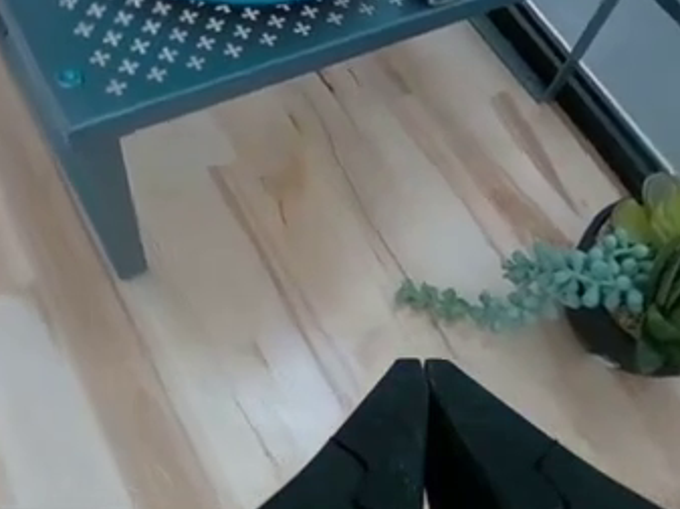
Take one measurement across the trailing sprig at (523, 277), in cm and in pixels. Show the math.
True size ~ 3.9 cm
Opposite edges: (521, 251), (529, 322)
Size in the image = sqrt((529 - 521)**2 + (322 - 251)**2) = 71 px
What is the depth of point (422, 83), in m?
0.459
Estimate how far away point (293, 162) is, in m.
0.411
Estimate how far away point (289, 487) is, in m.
0.064
